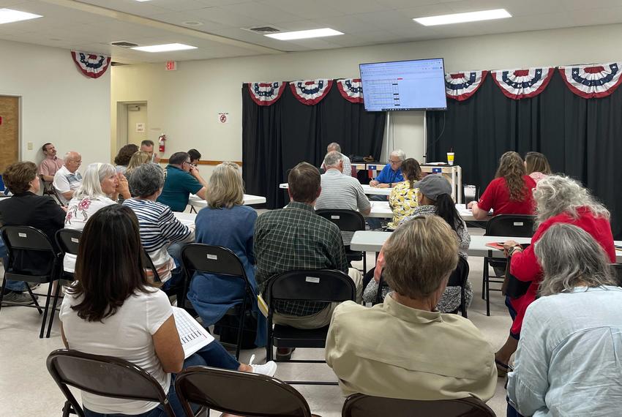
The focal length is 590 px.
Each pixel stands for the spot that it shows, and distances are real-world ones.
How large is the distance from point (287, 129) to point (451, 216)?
7.10 meters

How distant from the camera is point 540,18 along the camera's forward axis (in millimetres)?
7320

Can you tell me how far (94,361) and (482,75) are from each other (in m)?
7.65

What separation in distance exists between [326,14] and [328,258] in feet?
16.3

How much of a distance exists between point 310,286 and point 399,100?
6.56 meters

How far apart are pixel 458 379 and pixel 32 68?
9.78m

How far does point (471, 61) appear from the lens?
858 cm

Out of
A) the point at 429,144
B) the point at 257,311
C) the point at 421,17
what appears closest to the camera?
the point at 257,311

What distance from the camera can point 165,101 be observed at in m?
11.8

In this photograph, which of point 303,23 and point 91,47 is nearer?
point 303,23

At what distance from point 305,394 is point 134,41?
761 centimetres

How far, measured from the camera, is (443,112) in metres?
8.77

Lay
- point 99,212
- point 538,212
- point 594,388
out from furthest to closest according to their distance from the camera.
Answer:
1. point 538,212
2. point 99,212
3. point 594,388

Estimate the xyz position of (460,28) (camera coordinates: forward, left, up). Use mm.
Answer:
(7945, -1999, 2410)

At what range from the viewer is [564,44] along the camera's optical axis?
794cm

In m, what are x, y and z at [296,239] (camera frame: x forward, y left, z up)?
(2.95, 0.07, -0.15)

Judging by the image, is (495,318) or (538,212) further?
(495,318)

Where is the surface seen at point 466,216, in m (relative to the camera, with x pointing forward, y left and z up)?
(5.04, -1.32, -0.07)

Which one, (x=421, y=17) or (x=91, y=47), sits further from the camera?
(x=91, y=47)

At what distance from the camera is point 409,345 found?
1598 mm

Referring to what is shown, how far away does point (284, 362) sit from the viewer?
3.41 m

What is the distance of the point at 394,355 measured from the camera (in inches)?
63.1

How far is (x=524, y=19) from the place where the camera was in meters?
7.36
